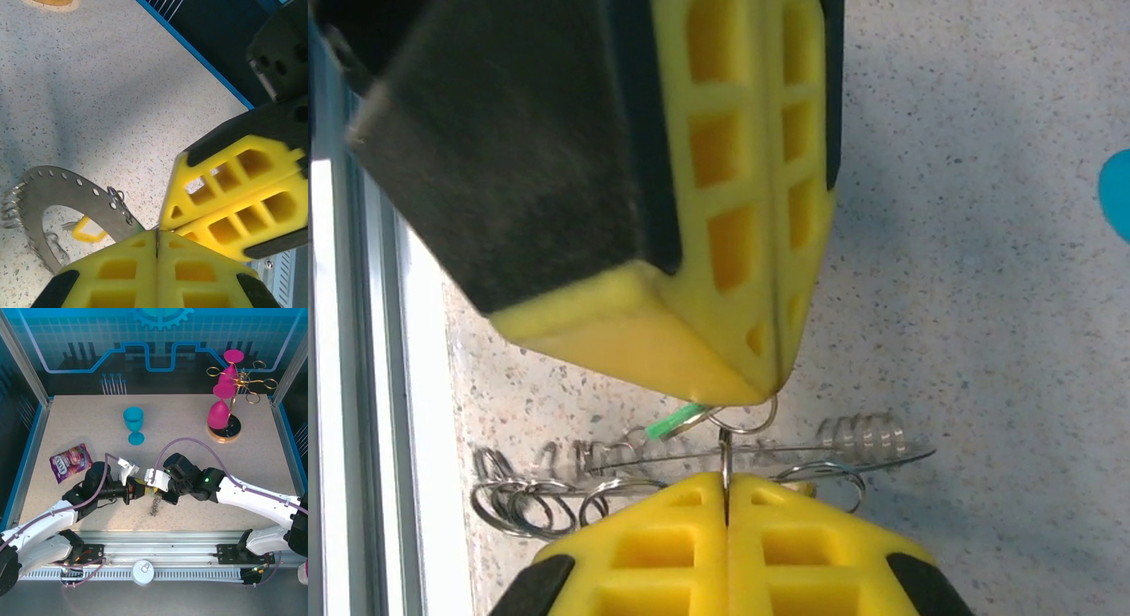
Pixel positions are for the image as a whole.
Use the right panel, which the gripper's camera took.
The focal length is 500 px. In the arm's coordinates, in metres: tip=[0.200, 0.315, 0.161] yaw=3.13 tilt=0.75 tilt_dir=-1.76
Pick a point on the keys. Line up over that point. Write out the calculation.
Keys: at (527, 500)
Spot straight below the gripper: (674, 472)
Error right in the image ≈ -0.066 m
Error up in the image ≈ -0.012 m
Image right, in the arm's axes = (cos(yaw), sin(yaw)) = (cos(3.13), sin(3.13)) = (-1.000, 0.012)
Image up, in the arm's axes = (-sin(yaw), cos(yaw)) = (-0.012, -1.000)
Move = error right × image right + error up × image up = -0.066 × (-1.000, 0.012) + (-0.012) × (-0.012, -1.000) = (0.066, 0.011) m
Goal = tip + move = (0.200, 0.315) + (0.066, 0.011) = (0.266, 0.326) m
Length of the move = √(0.066² + 0.011²) = 0.067 m
Lined up before moving (within 0.02 m)? 0.067 ≥ 0.02, so no
